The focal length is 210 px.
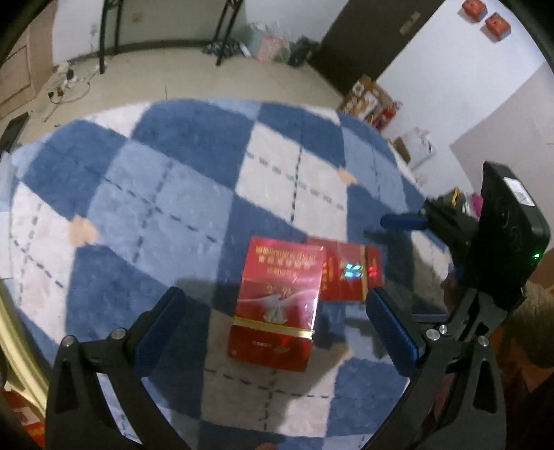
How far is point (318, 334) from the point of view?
6.99 inches

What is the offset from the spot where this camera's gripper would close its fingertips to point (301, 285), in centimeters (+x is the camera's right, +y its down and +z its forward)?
(1.9, 0.6, 1.7)

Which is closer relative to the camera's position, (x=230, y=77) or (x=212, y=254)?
(x=212, y=254)

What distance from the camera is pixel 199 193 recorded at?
0.592ft

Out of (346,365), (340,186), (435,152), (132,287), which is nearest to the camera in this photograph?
(132,287)

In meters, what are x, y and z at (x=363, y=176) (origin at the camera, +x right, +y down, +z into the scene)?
(0.126, -0.073, 0.277)

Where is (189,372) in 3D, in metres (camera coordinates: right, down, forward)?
(-0.065, 0.112, 0.128)

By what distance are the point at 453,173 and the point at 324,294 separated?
1.38 meters

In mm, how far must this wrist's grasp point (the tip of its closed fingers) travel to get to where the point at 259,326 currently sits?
34

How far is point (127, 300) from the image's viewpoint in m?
0.13

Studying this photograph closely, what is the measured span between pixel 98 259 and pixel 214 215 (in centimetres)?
11.0

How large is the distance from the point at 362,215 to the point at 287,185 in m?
0.10

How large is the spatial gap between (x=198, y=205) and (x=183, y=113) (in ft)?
0.40

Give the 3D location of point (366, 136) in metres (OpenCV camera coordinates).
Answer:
(0.162, -0.160, 0.325)

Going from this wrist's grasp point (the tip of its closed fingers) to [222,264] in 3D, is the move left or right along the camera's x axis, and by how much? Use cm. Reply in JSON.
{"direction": "left", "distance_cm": 4.2}

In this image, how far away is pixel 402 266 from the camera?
246 mm

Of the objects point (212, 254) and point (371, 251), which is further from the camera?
point (371, 251)

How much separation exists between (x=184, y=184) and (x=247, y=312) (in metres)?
0.12

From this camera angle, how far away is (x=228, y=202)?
0.620 ft

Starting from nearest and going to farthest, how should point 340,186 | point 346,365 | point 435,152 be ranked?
1. point 346,365
2. point 340,186
3. point 435,152

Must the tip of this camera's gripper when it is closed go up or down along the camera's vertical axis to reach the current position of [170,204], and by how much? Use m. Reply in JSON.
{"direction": "up", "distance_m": 0.055}

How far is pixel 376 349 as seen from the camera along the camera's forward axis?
193mm

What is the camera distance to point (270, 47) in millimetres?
1396

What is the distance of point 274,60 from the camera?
5.176 ft

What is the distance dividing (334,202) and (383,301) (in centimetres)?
16.4

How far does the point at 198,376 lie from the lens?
130 millimetres

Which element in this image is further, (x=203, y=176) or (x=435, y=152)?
(x=435, y=152)
